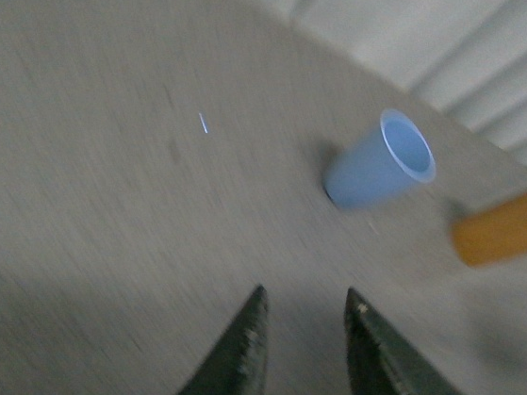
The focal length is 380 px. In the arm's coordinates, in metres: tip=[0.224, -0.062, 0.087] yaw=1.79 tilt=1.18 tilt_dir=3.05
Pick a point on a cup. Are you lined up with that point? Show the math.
Cup: at (391, 161)
Going straight down, the gripper lands at: (86, 385)
Gap right in the picture ≈ 0.196 m
Gap up in the picture ≈ 0.210 m
Picture right, in the arm's axes = (cos(yaw), sin(yaw)) = (cos(1.79), sin(1.79)) = (-0.217, 0.976)
Picture up, in the arm's axes = (-sin(yaw), cos(yaw)) = (-0.976, -0.217)
Move = gap right × picture right + gap up × picture up = 0.196 × (-0.217, 0.976) + 0.210 × (-0.976, -0.217) = (-0.247, 0.146) m
Goal = tip + move = (0.224, -0.062) + (-0.247, 0.146) = (-0.023, 0.084) m
Distance to move = √((-0.247)² + 0.146²) = 0.287 m
Lined up (within 0.02 m)? 0.287 ≥ 0.02, so no
